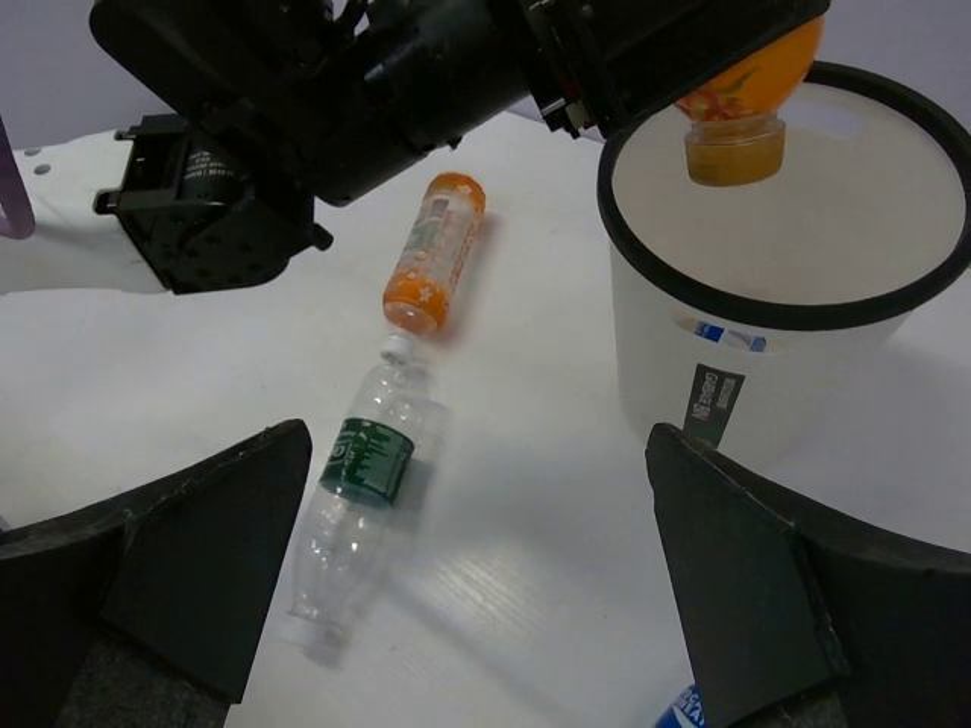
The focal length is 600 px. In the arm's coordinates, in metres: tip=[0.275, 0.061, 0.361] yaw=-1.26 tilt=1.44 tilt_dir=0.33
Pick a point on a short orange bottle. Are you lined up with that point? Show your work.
Short orange bottle: pixel (419, 291)
Spot straight below the gripper: (554, 637)
Gap right in the picture ~ -0.110 m
Gap up in the picture ~ 0.286 m
Picture right, in the arm's axes = (cos(yaw), sin(yaw)) = (cos(-1.26), sin(-1.26)) = (0.306, -0.952)
Picture up, in the arm's axes = (-sin(yaw), cos(yaw)) = (0.952, 0.306)
Move = gap right * picture right + gap up * picture up = -0.110 * (0.306, -0.952) + 0.286 * (0.952, 0.306) = (0.239, 0.192) m
Target = tip + move = (0.275, 0.061) + (0.239, 0.192) = (0.514, 0.253) m
Distance to move = sqrt(0.239**2 + 0.192**2) = 0.307 m
Lined up (within 0.02 m)? 0.307 >= 0.02, so no
